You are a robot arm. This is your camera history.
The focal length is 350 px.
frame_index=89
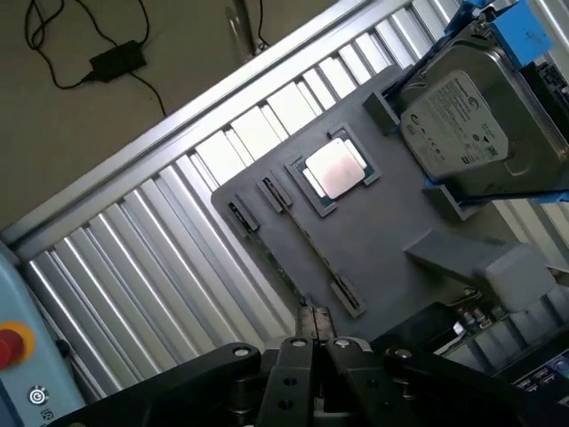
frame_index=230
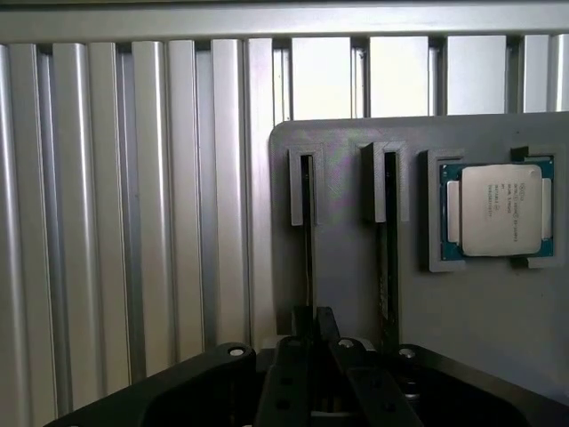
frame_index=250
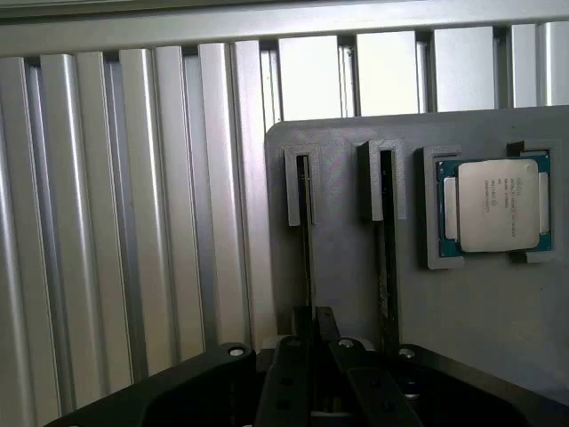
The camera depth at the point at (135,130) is 18 cm.
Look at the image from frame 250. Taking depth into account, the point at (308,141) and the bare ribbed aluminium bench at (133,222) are 10 cm apart.
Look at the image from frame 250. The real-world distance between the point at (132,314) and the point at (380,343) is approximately 13 cm.
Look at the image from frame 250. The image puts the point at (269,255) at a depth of 18 cm.
